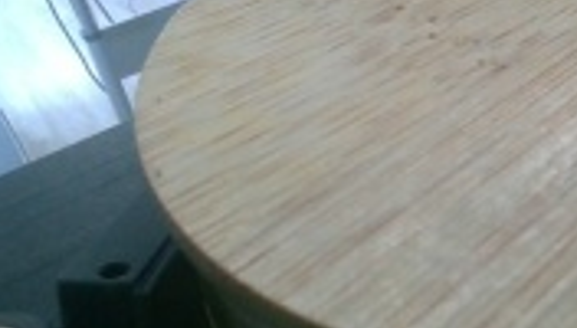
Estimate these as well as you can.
Need depth of the lid at column 529, row 149 from the camera. In meters, please.
0.061
What's the depth of the spot at pixel column 60, row 231 in this frame? In meters, please.
0.253
What's the camera's distance to the spot at pixel column 355, row 165? In meters, please.
0.062
What's nearer the camera in this picture, the spot at pixel column 44, row 129 or the spot at pixel column 447, row 116?
spot at pixel column 447, row 116
Work out how far the lid at column 529, row 149 is from the spot at pixel column 44, row 129. In meters, please.
2.513
Range to the spot at pixel column 54, row 132? In meters, please.
2.414
depth from camera for the spot at pixel column 18, row 70
In meters, please.
2.974
